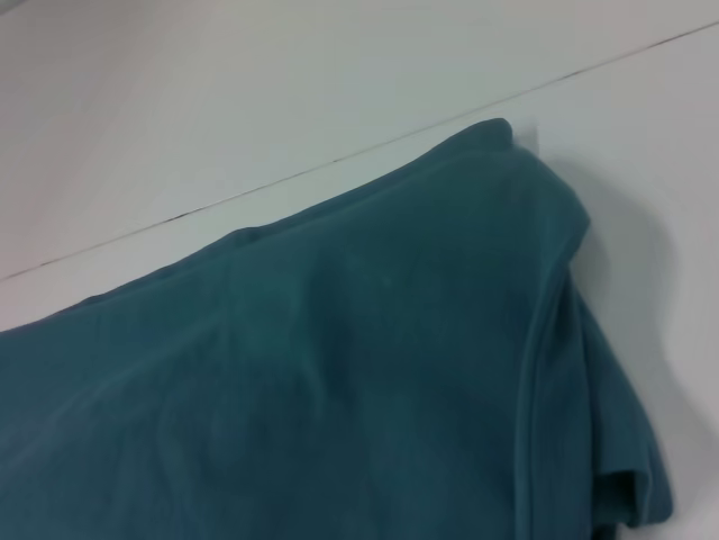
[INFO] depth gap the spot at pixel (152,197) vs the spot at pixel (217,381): 6.2 inches
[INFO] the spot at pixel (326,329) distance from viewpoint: 11.6 inches
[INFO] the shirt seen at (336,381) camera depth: 10.9 inches
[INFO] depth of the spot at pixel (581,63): 13.8 inches
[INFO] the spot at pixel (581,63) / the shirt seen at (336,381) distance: 8.1 inches
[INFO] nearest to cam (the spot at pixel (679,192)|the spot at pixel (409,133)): The spot at pixel (679,192)
